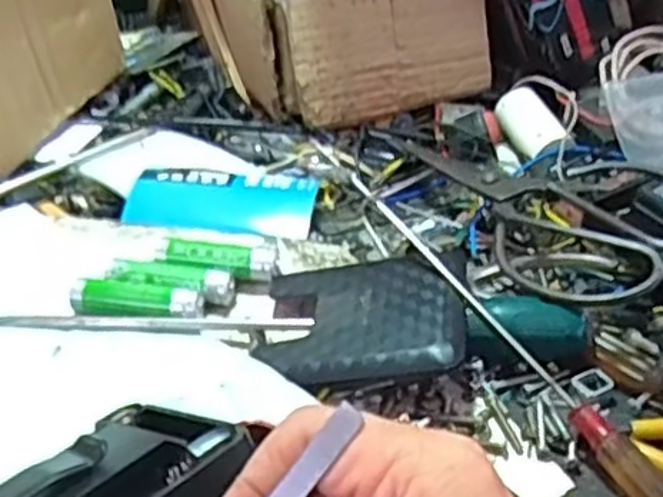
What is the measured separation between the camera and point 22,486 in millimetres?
293

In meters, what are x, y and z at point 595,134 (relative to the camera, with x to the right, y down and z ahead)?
(0.168, -0.072, 0.545)

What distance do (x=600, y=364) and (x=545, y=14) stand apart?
255mm

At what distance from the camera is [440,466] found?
23.2cm

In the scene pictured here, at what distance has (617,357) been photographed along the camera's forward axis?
0.395 metres

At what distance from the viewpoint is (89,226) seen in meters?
0.488

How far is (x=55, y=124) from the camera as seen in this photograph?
56.2 centimetres

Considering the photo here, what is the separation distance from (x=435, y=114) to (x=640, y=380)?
24.8 cm

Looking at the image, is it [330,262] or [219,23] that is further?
[219,23]

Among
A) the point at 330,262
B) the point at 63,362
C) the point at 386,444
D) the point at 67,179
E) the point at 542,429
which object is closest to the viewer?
the point at 386,444

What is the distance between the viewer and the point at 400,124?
557 millimetres

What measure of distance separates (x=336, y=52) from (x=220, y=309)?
0.642 feet

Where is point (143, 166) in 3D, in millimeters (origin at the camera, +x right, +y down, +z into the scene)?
(-116, -50, 539)

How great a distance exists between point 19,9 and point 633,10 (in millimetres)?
442

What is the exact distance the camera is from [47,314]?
1.424 ft

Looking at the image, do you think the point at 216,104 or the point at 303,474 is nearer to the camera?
the point at 303,474

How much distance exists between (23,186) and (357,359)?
259mm

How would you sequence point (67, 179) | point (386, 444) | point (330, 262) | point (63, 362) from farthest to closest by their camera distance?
point (67, 179), point (330, 262), point (63, 362), point (386, 444)

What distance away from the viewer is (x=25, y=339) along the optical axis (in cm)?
42.0

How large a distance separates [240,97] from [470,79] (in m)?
0.161

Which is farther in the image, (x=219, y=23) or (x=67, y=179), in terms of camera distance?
(x=219, y=23)

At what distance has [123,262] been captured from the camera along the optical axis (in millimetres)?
449

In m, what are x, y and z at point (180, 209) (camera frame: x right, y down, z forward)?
(-0.086, -0.022, 0.499)
